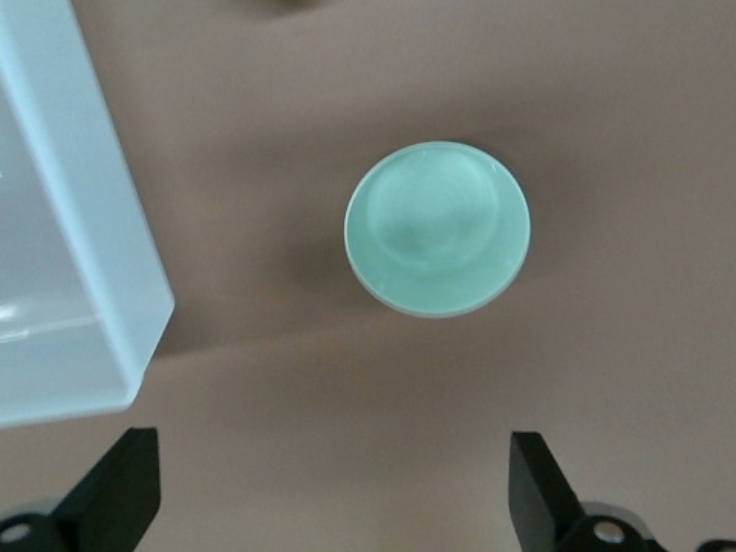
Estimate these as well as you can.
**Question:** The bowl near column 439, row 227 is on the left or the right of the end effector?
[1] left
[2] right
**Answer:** [2] right

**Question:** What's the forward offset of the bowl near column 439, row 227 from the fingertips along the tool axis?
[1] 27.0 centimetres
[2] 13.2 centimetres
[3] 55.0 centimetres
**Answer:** [1] 27.0 centimetres

